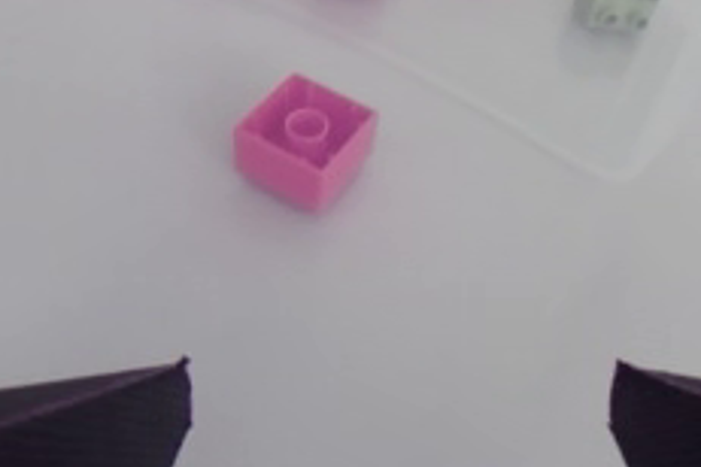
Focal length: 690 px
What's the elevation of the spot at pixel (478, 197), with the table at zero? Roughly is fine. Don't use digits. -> Zero millimetres
